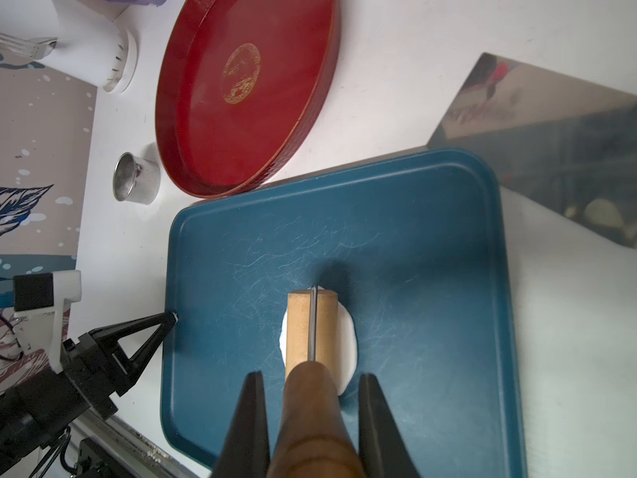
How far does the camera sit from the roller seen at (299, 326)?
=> 7.3 inches
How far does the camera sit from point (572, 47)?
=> 6.3 inches
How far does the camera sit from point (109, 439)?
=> 17.4 inches
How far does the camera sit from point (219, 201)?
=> 13.0 inches
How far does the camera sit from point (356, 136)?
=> 9.5 inches
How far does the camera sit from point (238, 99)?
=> 13.1 inches
